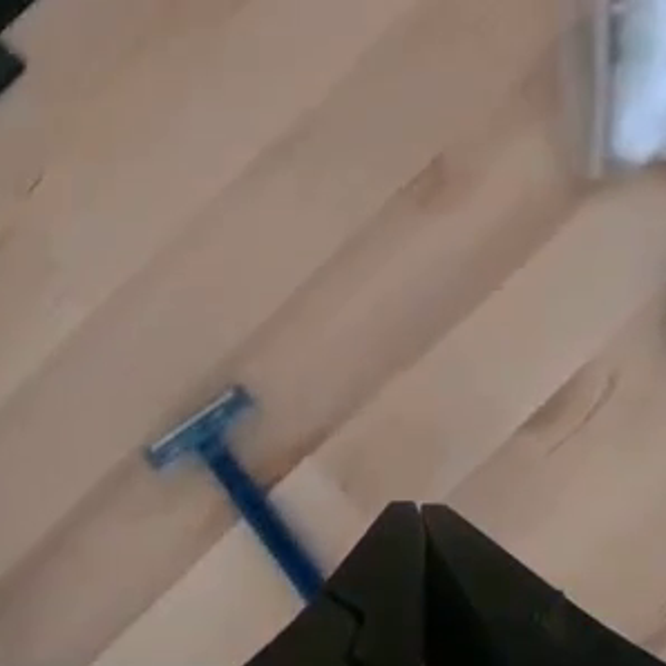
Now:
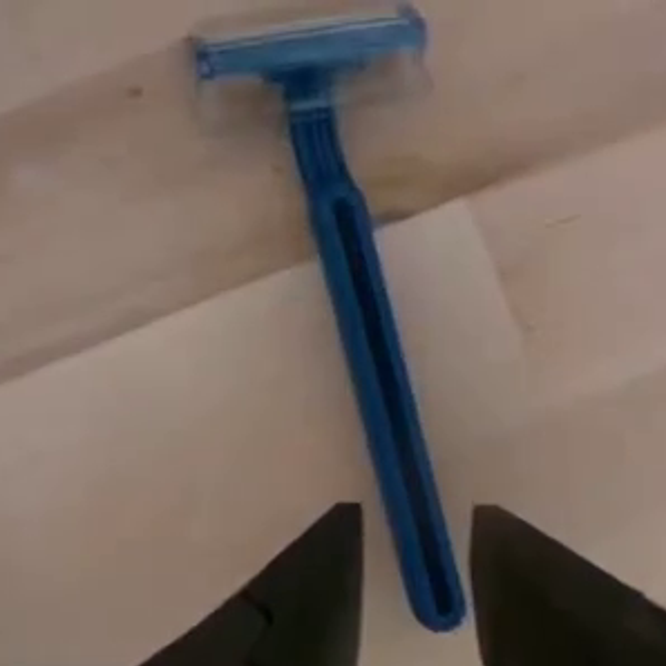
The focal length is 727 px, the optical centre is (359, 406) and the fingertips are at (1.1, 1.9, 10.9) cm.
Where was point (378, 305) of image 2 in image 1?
[280, 530]
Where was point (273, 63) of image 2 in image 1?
[186, 446]
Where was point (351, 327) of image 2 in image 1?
[270, 542]
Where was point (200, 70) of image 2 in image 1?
[153, 462]
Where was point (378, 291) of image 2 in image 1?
[277, 520]
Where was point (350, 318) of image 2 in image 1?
[268, 538]
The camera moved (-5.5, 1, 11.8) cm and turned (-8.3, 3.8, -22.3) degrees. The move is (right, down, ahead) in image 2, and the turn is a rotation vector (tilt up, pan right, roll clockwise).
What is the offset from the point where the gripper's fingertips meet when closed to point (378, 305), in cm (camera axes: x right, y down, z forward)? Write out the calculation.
Match in image 1: (280, 530)
Lens distortion: small
With the camera's turn undone = (280, 530) rotated by (8.3, -3.8, 22.3) degrees = (212, 378)
Disparity in x = 212 − 378 = -166 px
Pixels from centre = 212 − 359 = -147 px
Depth = (focal length × move right − pixels from centre × move ahead) ÷ disparity = (727 × (-5.5) − (-147) × 11.8) ÷ (-166) = (-3998.5 − (-1734.6)) ÷ (-166) = -2263.9 ÷ (-166) = 13.6 cm
Right of the camera = (x − centre x) × depth ÷ focal length = (378 − 359) × 13.6 ÷ 727 = 0.4 cm
Down from the camera = (y − centre y) × depth ÷ focal length = (305 − 406) × 13.6 ÷ 727 = -1.9 cm
Offset = (right, down, depth) − fingertips = (0.4, -1.9, 13.6) − (1.1, 1.9, 10.9) = (-0.7, -3.8, 2.7) cm
Between the fingers? no
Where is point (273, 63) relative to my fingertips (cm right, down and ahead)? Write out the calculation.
Match in image 1: (186, 446)
Lens distortion: small
With the camera's turn undone = (186, 446) rotated by (8.3, -3.8, 22.3) degrees = (152, 263)
Disparity in y = 263 − 63 = 200 px
Pixels from centre = 263 − 406 = -143 px
Depth = (focal length × move down − pixels from centre × move ahead) ÷ disparity = (727 × 1 − (-143) × 11.8) ÷ 200 = (727 − (-1687.4)) ÷ 200 = 2414.4 ÷ 200 = 12.1 cm
Right of the camera = (x − centre x) × depth ÷ focal length = (273 − 359) × 12.1 ÷ 727 = -1.4 cm
Down from the camera = (y − centre y) × depth ÷ focal length = (63 − 406) × 12.1 ÷ 727 = -5.7 cm
Offset = (right, down, depth) − fingertips = (-1.4, -5.7, 12.1) − (1.1, 1.9, 10.9) = (-2.5, -7.6, 1.2) cm
Between the fingers? no
